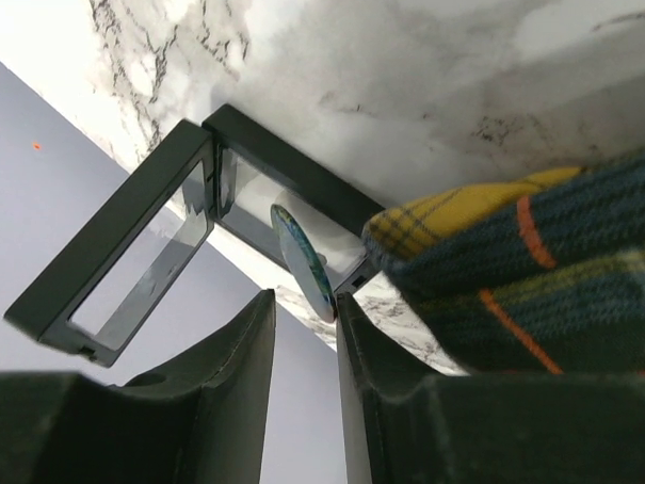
Could you estimate how far the spot at (477, 43) is from the camera? Tell me briefly. Looks like 0.072m.
Depth to the teal-green brooch seen at (303, 261), please. Tell me briefly. Maybe 0.142m.
Estimate the distance from the camera to the spot at (186, 148). Tell me briefly. Looks like 0.119m.
Please report the distance between the lens and the spot at (242, 38). Tell me briefly. Around 0.101m.
What depth would a depth sensor at the camera report for the spot at (187, 383)? Tell me briefly. Looks like 0.067m.
Depth to the spot at (493, 4), please. Answer in a sentence. Its depth is about 0.066m.
Are the camera and the spot at (422, 83) more than 0.04m apart? (Y/N) Y
What's the z-distance of the spot at (614, 57) from the camera? Tell me briefly. Somewhere near 0.062m.
